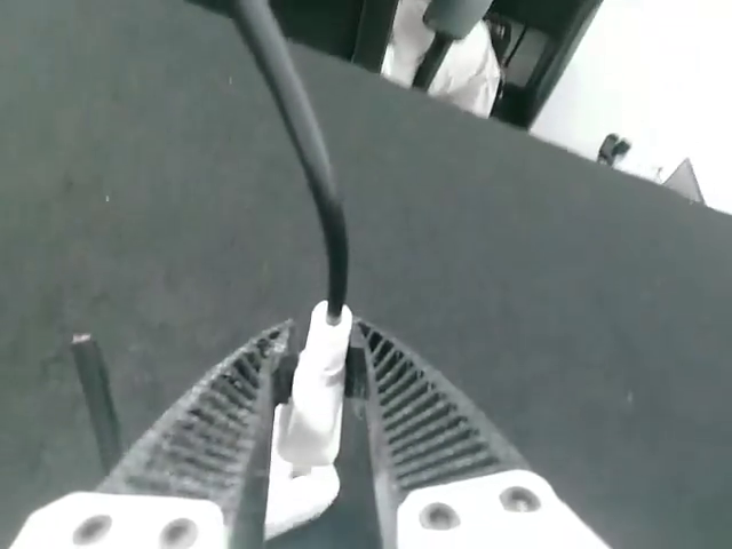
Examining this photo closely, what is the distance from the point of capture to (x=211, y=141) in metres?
0.250

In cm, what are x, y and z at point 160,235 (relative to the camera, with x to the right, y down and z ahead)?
(-8.5, -1.6, 20.4)

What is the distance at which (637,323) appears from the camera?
23.4 centimetres

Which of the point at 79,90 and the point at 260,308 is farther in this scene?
the point at 79,90

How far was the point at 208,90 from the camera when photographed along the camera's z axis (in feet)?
0.912

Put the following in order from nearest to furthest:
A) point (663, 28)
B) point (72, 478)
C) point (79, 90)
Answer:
point (72, 478) → point (79, 90) → point (663, 28)

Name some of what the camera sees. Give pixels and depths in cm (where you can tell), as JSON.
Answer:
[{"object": "black table", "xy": [550, 320], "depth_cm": 22.3}, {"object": "black cable", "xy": [305, 137]}]

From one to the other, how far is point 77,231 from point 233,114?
10.7cm

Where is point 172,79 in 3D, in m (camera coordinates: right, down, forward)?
(-0.109, -0.105, 0.277)

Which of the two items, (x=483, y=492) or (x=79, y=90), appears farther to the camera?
(x=79, y=90)

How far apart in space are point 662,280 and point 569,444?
121 mm

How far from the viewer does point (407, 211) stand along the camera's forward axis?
9.86 inches

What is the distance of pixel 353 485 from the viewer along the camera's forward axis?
156mm

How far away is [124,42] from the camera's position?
290 millimetres

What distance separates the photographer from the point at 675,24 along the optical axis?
1.191m

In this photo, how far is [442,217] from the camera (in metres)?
0.253

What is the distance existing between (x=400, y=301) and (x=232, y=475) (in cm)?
13.3

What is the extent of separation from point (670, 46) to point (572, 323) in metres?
1.291
